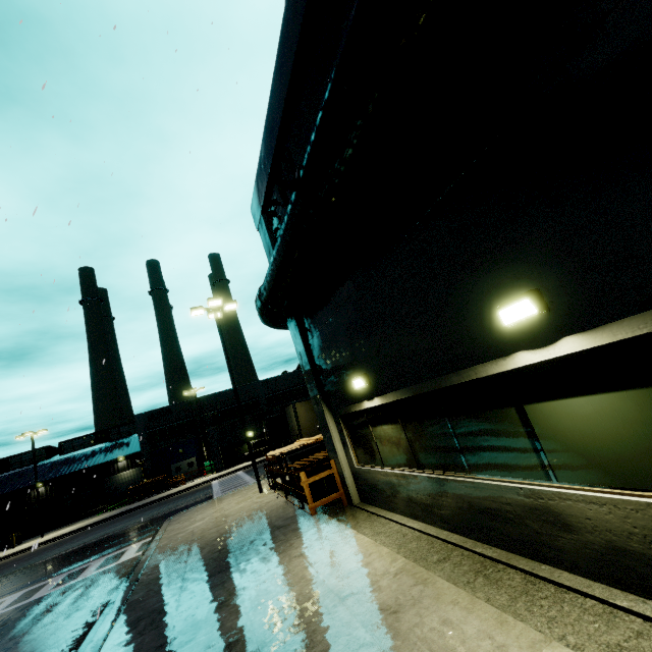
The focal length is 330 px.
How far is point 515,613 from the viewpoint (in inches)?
147

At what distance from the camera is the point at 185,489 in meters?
31.4

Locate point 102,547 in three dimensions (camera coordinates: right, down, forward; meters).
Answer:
(-11.73, 11.62, 17.09)

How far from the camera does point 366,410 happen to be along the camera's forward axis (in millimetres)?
8172

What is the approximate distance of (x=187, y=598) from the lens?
6.72 meters

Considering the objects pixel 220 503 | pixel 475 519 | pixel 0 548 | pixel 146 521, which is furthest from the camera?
pixel 0 548

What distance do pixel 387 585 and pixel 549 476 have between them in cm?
283

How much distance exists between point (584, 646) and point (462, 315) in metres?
3.59

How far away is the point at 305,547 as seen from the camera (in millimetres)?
7289

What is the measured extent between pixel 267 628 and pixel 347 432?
5.12 meters

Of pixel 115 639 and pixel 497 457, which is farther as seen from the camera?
pixel 115 639

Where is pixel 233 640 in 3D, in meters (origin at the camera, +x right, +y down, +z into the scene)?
(-1.35, 4.60, 4.77)

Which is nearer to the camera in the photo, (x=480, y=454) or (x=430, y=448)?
(x=480, y=454)

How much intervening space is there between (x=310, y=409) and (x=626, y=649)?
20.3m

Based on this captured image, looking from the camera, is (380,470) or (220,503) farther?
(220,503)

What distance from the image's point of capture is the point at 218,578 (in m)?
7.23

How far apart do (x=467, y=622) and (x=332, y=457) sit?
22.3 ft

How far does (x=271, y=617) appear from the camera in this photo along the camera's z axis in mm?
5016

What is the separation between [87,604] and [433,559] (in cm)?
1020

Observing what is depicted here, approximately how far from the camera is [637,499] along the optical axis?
3184 mm

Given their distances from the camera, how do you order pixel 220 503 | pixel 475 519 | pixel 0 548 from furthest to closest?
1. pixel 0 548
2. pixel 220 503
3. pixel 475 519

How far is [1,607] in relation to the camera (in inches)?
473

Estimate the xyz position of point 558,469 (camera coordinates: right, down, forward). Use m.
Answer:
(2.83, 1.74, 3.96)
